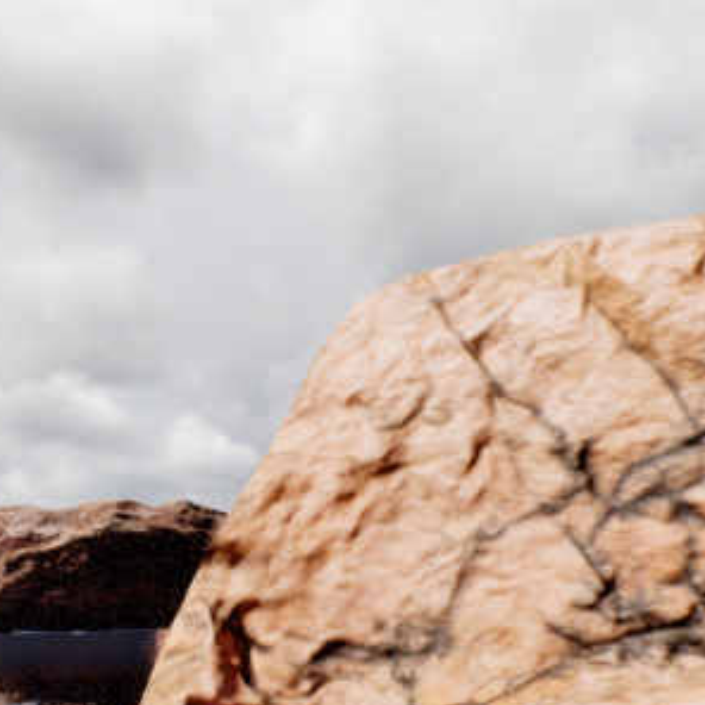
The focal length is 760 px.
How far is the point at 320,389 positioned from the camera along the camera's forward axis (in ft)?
155

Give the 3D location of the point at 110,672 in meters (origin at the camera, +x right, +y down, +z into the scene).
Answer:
(-19.88, 26.54, 57.56)

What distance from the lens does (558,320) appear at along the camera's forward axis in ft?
142

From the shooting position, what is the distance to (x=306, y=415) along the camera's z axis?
154ft

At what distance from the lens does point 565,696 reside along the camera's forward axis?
98.6ft

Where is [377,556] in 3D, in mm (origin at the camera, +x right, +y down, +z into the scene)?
(1170, 10627, 38980)

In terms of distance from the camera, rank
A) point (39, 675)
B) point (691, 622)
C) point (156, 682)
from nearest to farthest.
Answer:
point (691, 622) < point (156, 682) < point (39, 675)

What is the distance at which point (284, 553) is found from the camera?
40.4 metres

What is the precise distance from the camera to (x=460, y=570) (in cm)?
3679

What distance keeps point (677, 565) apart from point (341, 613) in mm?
15132

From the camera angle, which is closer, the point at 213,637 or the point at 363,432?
the point at 213,637

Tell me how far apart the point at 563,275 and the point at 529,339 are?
410 centimetres

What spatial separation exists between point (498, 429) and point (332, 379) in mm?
10894

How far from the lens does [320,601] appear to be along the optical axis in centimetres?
3857

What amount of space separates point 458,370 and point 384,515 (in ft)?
30.8

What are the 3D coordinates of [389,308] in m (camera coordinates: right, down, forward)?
(1.92, -2.39, 50.08)

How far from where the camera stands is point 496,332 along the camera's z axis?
148ft

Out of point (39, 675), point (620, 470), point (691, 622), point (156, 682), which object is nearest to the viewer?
point (691, 622)

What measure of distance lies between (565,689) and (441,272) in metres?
27.7

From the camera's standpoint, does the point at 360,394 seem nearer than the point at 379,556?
No

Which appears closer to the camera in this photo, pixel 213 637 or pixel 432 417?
pixel 213 637

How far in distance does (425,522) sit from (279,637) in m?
9.54

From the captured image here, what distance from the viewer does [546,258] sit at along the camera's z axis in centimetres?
4697
